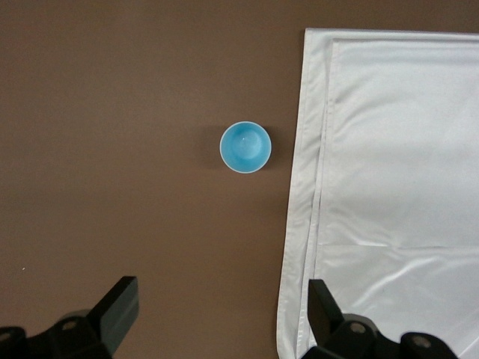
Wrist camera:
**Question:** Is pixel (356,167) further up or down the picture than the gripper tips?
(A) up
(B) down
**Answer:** A

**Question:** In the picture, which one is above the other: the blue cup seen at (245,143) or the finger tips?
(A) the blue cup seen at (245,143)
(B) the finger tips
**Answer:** A

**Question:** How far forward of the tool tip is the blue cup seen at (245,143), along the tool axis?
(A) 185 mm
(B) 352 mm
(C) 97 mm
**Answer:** B

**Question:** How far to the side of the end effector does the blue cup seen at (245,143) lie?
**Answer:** right: 15 mm

